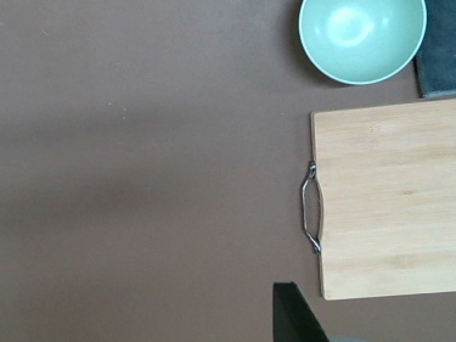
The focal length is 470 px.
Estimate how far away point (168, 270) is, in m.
0.598
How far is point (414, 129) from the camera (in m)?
0.549
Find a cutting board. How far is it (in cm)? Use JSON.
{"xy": [422, 216], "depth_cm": 56.2}
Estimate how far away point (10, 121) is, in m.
0.584
